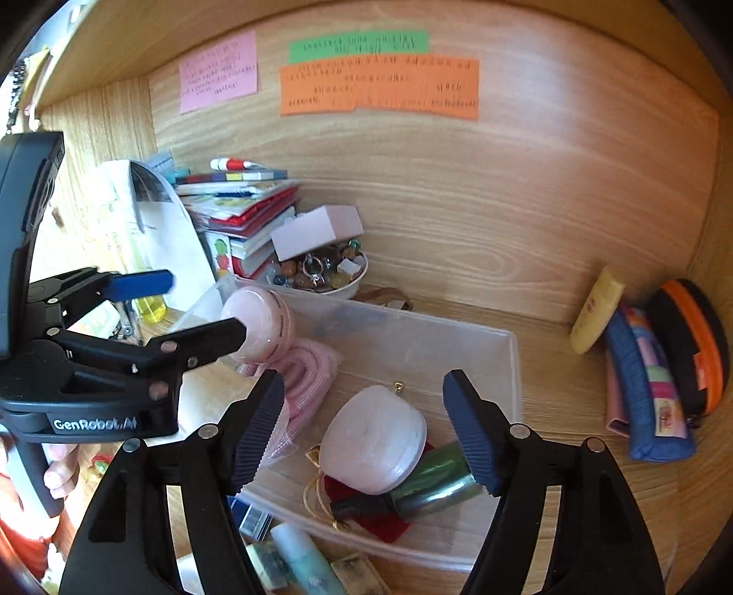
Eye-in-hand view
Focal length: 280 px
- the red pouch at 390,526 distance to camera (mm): 142
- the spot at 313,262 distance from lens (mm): 279
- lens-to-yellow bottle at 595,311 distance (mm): 223
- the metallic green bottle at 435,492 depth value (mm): 133
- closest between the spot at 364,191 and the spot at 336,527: spot at 336,527
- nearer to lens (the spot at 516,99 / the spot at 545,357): spot at 516,99
